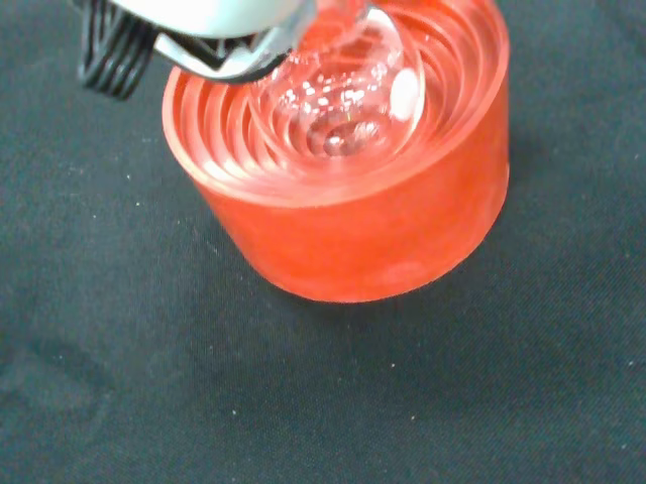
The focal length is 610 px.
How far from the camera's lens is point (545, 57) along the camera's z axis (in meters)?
0.217

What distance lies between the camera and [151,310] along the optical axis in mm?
196

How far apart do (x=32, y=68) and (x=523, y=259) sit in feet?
0.773

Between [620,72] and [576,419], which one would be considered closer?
[576,419]

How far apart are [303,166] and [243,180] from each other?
1.7 cm

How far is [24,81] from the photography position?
0.281 m

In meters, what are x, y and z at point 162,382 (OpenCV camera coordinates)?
(-0.048, 0.041, 0.181)

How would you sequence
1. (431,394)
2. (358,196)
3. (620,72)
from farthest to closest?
(620,72) > (431,394) > (358,196)

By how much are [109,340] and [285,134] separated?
86 millimetres

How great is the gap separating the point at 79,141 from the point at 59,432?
0.120 m

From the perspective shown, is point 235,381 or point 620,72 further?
point 620,72

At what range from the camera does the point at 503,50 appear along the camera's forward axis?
0.506 feet

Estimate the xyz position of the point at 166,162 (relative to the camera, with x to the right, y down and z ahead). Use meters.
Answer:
(-0.060, -0.030, 0.231)

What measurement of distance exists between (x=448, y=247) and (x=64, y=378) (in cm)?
12.2

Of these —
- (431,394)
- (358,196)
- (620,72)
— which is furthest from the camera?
(620,72)

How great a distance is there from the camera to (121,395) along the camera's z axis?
181 millimetres

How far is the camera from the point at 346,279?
17.0 cm

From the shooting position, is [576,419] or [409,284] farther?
[409,284]

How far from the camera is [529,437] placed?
5.90 inches

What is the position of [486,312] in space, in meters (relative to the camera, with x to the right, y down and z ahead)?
(0.044, 0.019, 0.170)

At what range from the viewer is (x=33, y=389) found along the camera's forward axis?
0.621 feet

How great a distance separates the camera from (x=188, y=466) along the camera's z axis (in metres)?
0.165

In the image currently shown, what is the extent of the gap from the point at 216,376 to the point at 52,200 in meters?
0.106
